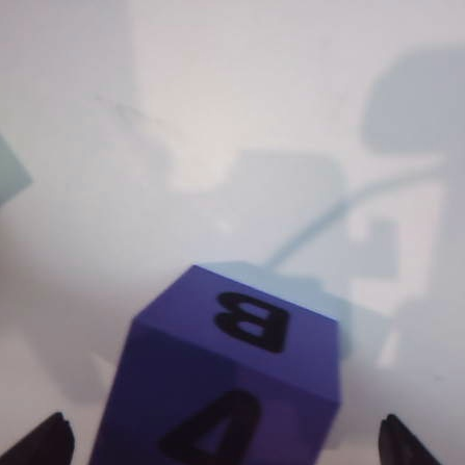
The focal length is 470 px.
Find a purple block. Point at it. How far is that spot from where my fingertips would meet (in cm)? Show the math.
Where the fingertips would meet: pixel (227, 432), depth: about 9.6 cm
Purple block: pixel (222, 406), depth: about 10.6 cm
Forward = object depth - fingertip depth = 10.6 - 9.6 = 1.0 cm
Right of the fingertips: about -0.2 cm
Down from the fingertips: about -0.2 cm
Distance = sqrt(forward^2 + right^2 + down^2) = sqrt(1.0^2 + (-0.2)^2 + (-0.2)^2) = 1.0 cm
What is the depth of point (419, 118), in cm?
13.5
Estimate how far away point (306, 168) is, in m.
0.142
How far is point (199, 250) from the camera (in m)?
0.153
